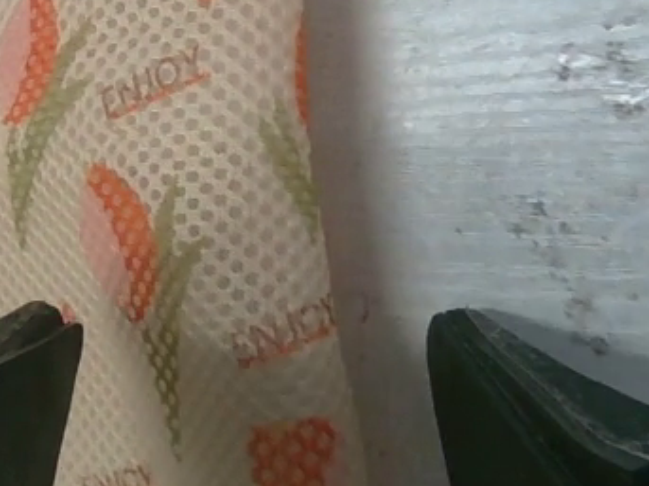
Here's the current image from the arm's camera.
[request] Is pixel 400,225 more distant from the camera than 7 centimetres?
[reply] Yes.
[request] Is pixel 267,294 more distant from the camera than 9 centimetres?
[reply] Yes.
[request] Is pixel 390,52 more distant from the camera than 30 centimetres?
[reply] No.
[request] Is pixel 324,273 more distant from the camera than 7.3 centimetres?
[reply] Yes.
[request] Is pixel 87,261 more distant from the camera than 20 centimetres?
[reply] No.
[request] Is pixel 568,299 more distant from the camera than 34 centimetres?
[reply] No.
